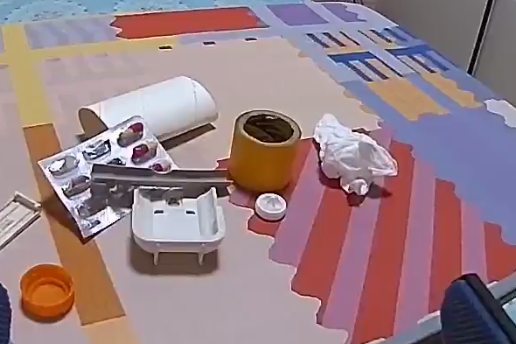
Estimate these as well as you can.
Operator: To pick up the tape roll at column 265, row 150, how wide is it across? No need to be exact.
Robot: 2 inches
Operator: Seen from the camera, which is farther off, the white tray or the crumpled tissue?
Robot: the crumpled tissue
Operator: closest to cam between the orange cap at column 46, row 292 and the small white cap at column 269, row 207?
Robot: the orange cap
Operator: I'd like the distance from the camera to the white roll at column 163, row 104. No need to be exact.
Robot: 16 inches
